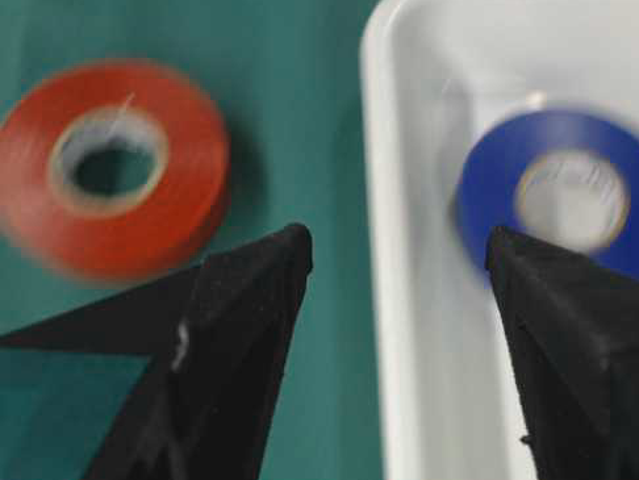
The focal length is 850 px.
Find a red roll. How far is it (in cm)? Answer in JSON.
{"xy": [136, 234], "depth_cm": 26.7}
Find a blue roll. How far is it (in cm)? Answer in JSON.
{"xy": [559, 149], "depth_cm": 29.1}
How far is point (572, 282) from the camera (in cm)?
11.6
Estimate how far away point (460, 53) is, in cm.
30.7
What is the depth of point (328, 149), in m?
0.304
